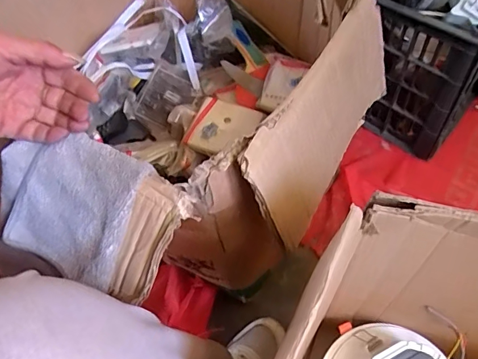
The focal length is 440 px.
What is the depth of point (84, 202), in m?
0.370
